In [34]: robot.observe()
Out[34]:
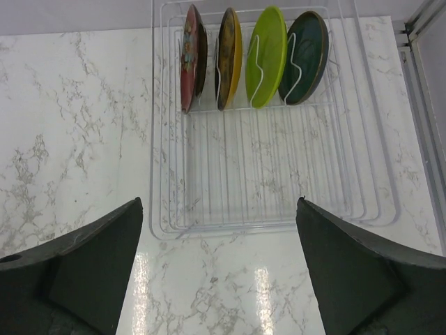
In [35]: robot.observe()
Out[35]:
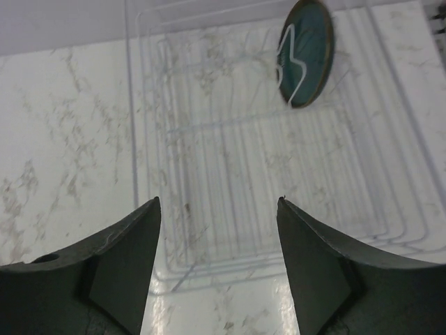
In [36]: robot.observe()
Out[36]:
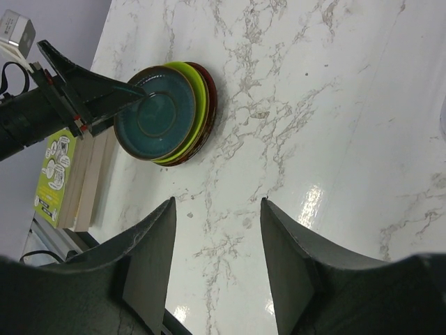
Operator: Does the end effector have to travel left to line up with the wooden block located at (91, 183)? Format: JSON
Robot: {"result": true}
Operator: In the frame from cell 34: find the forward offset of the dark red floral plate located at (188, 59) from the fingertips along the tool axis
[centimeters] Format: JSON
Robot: {"result_cm": 30.5}
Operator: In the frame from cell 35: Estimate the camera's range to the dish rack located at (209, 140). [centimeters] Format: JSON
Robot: {"result_cm": 42.2}
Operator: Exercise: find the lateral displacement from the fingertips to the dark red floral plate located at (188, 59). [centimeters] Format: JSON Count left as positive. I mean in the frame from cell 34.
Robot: {"left_cm": 4.5}
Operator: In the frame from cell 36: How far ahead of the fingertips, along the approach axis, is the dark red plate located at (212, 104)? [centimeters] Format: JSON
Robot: {"result_cm": 21.6}
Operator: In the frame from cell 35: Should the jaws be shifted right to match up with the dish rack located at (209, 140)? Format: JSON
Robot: {"result": false}
